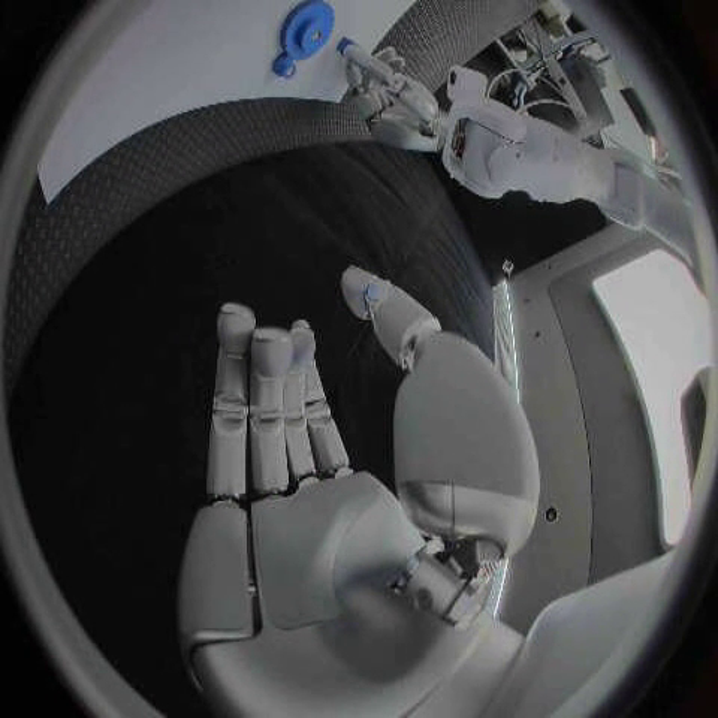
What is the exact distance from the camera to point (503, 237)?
7.063 feet

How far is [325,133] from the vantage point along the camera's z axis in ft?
0.984

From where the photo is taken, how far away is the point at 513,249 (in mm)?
2180

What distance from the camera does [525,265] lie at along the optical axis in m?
2.232
